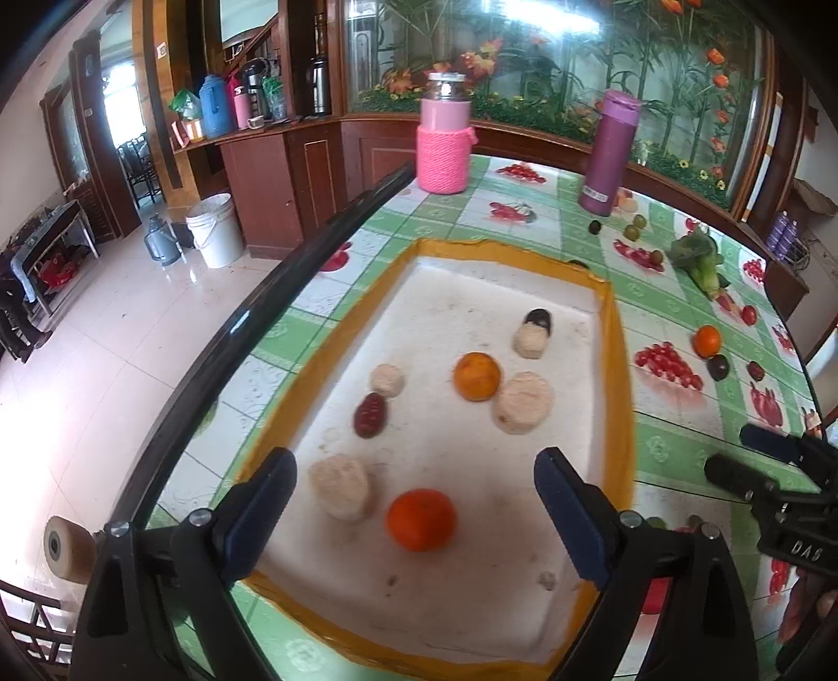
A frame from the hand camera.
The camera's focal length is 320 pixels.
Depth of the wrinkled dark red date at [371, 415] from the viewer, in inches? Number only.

7.5

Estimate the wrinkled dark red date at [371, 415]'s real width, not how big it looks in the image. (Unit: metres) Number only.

0.019

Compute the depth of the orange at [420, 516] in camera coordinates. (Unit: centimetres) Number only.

14.2

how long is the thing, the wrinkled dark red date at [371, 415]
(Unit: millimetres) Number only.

29

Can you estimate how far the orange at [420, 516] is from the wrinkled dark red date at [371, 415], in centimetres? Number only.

7.1

